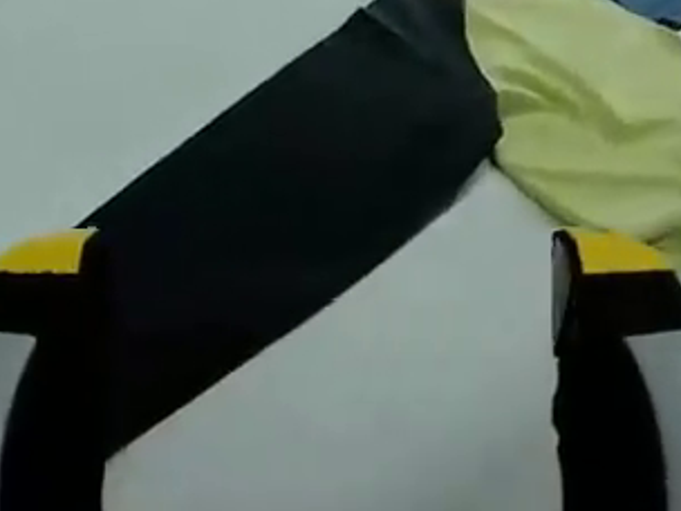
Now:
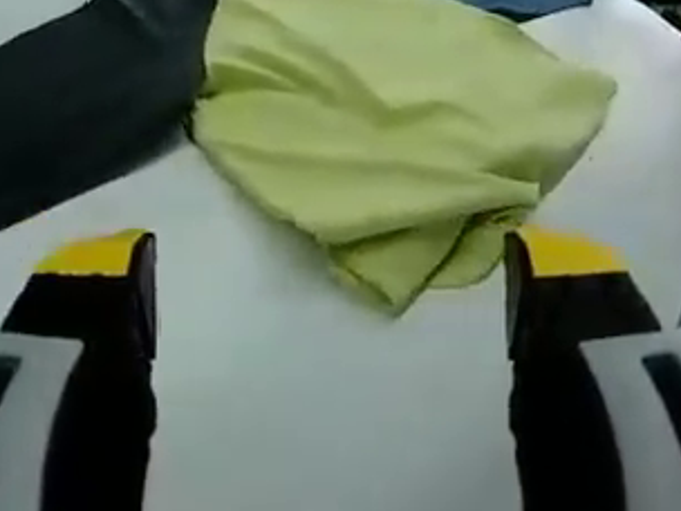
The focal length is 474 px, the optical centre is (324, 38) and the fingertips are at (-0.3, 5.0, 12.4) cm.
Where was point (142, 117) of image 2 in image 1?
[472, 148]
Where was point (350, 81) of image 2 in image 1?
[590, 98]
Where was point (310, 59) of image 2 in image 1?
[553, 76]
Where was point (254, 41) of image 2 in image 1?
[508, 60]
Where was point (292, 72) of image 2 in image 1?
[543, 90]
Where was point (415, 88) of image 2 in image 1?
[637, 103]
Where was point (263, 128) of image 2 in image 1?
[546, 150]
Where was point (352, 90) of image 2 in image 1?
[592, 107]
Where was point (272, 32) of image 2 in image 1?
[518, 50]
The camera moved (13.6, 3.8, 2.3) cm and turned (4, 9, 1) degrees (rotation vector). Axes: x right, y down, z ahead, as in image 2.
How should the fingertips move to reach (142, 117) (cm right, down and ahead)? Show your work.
Same point in image 1: (472, 148)
Lens distortion: too large to triangulate
Estimated depth ~ 24.3 cm
Right of the camera ~ -10.0 cm
Down from the camera ~ 4.3 cm
From the fingertips = (right, down, depth) - fingertips = (-10.0, 4.3, 24.3) - (-0.3, 5.0, 12.4) = (-9.7, -0.7, 11.9) cm
Between the fingers? no
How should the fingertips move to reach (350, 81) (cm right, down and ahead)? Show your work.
Same point in image 1: (590, 98)
Lens distortion: too large to triangulate
Estimated depth ~ 31.4 cm
Right of the camera = (x - centre x) * depth / focal length = (350 - 324) * 31.4 / 474 = 1.7 cm
Down from the camera = (y - centre y) * depth / focal length = (81 - 38) * 31.4 / 474 = 2.8 cm
From the fingertips = (right, down, depth) - fingertips = (1.7, 2.8, 31.4) - (-0.3, 5.0, 12.4) = (2.0, -2.2, 19.0) cm
Between the fingers? no
